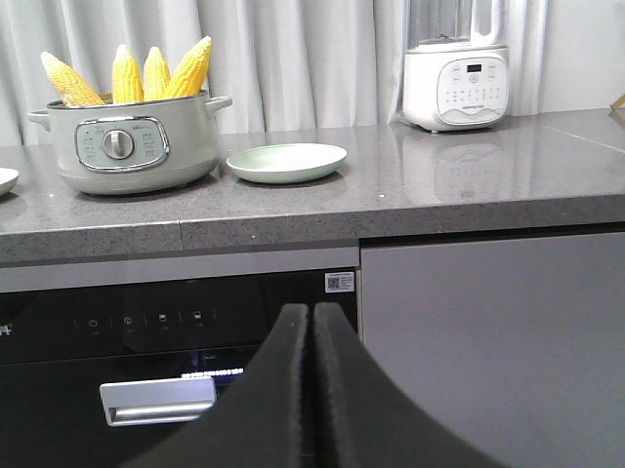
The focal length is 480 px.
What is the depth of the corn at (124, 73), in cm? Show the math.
True size ≈ 4.4 cm
Edge pixels: (111, 75), (138, 72)
Apparent size = √((138 - 111)² + (75 - 72)²) = 27 px
Distance = focal length · true size / apparent size = 480 · 4.4 / 27 = 78.2 cm
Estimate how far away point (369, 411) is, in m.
0.073
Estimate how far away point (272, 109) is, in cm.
121.5
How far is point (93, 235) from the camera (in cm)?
61.2
